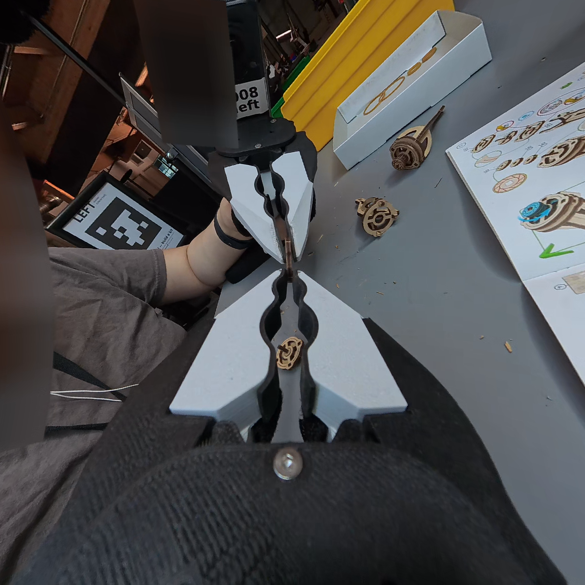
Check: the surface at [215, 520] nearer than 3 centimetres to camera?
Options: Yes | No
No
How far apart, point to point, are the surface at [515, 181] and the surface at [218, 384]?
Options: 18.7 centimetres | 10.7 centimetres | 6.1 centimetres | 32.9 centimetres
18.7 centimetres
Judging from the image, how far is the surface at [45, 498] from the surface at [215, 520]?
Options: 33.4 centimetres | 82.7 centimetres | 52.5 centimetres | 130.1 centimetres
33.4 centimetres
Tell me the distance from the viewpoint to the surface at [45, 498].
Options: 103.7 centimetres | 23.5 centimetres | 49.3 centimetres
23.5 centimetres
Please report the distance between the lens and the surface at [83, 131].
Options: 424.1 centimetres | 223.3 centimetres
424.1 centimetres
